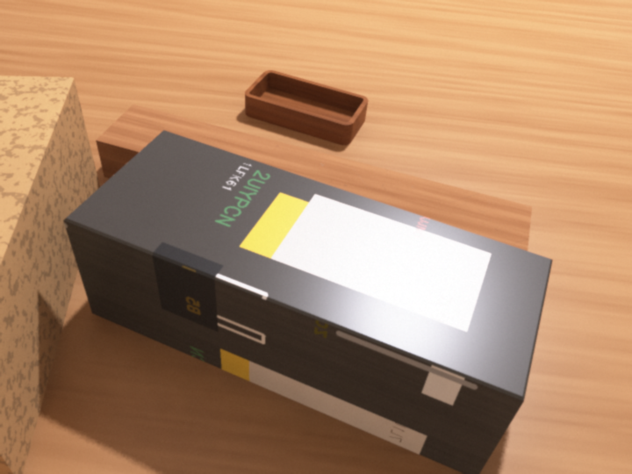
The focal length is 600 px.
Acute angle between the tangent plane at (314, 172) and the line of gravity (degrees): 90°
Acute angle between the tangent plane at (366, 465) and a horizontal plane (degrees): 0°
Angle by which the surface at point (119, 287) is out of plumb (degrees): 0°
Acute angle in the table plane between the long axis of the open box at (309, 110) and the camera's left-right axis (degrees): 23°
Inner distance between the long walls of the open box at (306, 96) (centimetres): 2.8 centimeters
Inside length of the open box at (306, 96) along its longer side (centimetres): 6.1 centimeters
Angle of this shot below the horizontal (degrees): 45°
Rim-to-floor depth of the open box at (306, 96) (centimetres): 1.1 centimeters
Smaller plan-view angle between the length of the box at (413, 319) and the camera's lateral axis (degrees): 23°
